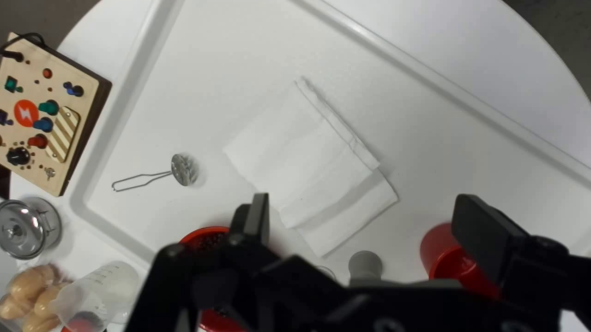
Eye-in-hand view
Q: How far into the scene is pixel [457, 128], counting from the camera?
(a) 3806mm (b) 423mm (c) 879mm (d) 1829mm
A: (b)
Q: For this image, is the camera closer to pixel [314, 289] or not, when compared with pixel [122, 252]?
(a) No (b) Yes
A: (b)
Q: Between pixel [275, 264] and pixel [201, 41], what's closest to the camera?
(a) pixel [201, 41] (b) pixel [275, 264]
A: (b)
Q: How far is pixel [166, 42] from me, looking through this camera?
(a) 467mm (b) 900mm (c) 1734mm (d) 3338mm
A: (a)
